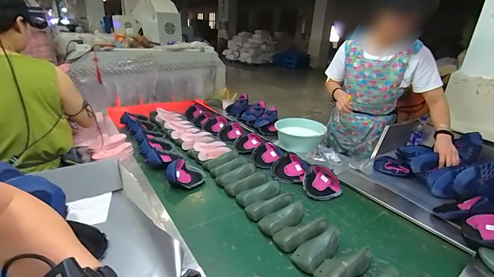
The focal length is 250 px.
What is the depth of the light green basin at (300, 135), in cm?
157.6
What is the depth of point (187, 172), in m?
1.139
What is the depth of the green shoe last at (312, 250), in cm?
83.1
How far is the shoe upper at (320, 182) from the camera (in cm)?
115.6
